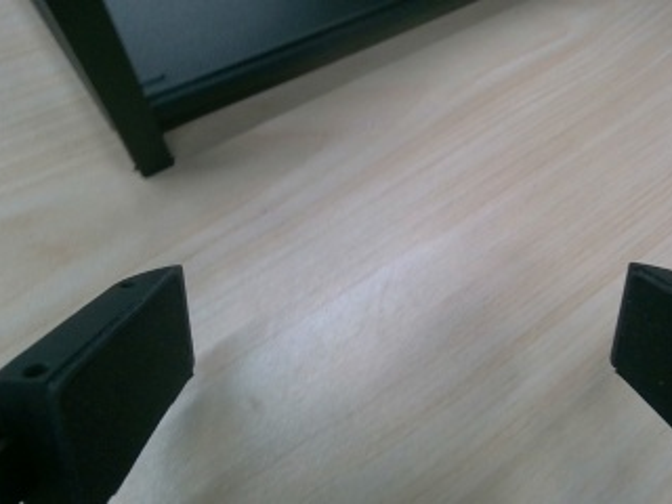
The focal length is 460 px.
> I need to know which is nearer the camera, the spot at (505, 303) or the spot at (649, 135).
The spot at (505, 303).
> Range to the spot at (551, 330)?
About 147 millimeters.
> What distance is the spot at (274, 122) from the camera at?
About 178 millimeters.
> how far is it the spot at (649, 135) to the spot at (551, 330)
About 108 millimeters.
